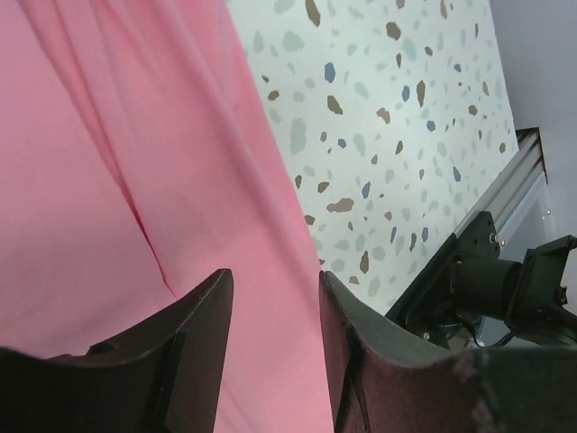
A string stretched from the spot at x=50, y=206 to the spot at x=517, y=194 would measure 54.9 cm.
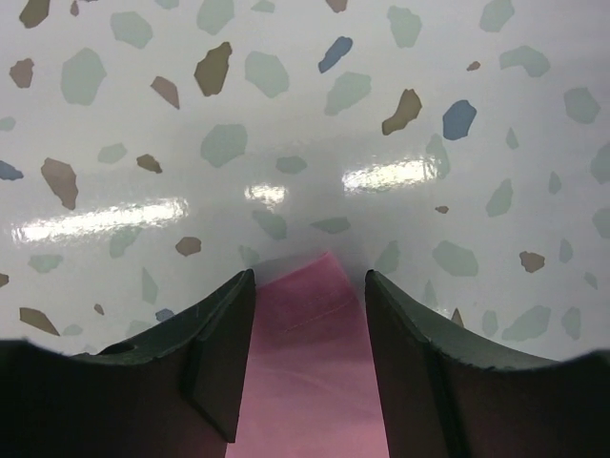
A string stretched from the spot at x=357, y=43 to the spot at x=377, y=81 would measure 1.6 cm.
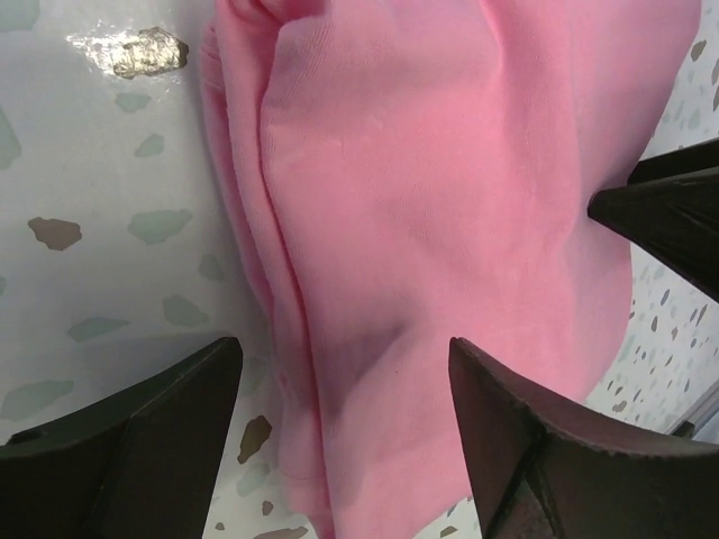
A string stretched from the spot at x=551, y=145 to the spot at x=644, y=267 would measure 21.5 cm.
